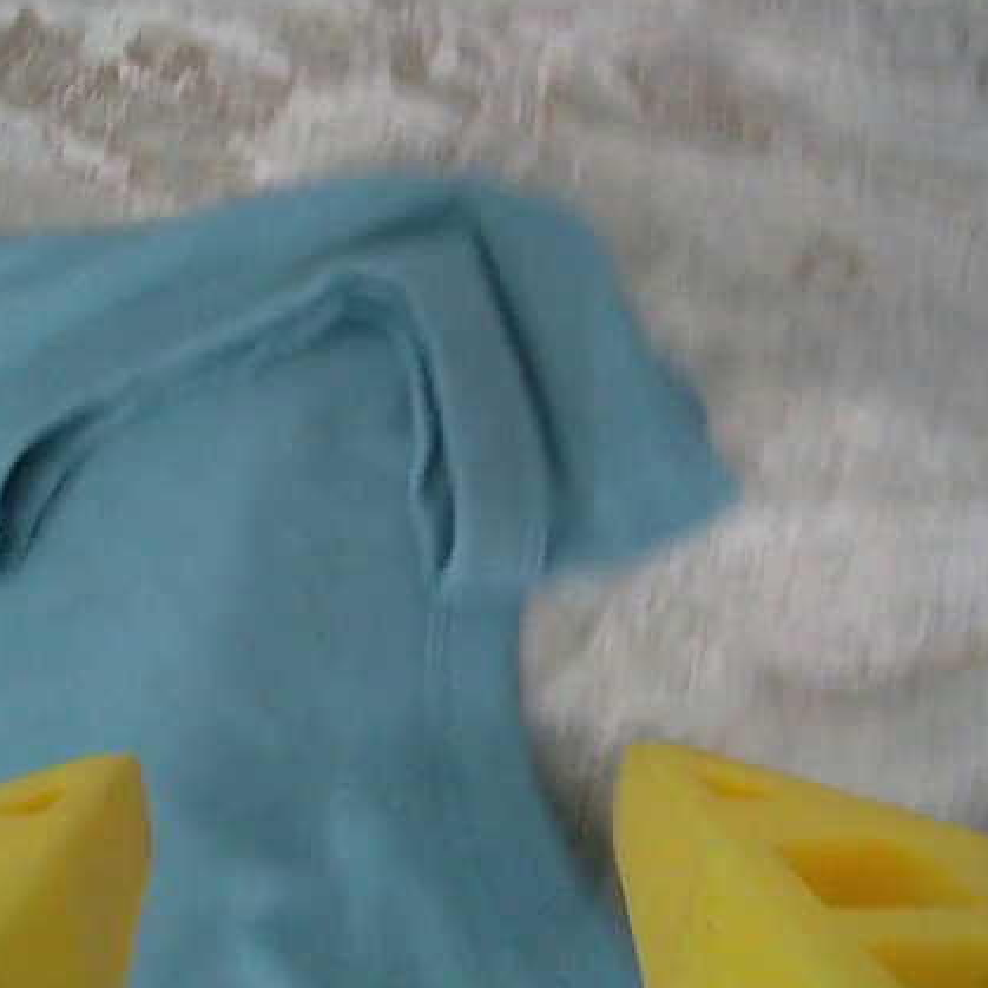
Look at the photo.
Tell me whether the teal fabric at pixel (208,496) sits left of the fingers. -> Yep.
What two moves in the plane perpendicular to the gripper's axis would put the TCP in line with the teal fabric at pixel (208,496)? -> 4.0 centimeters to the left, 3.6 centimeters down.
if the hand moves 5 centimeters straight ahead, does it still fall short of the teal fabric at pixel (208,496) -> Yep.
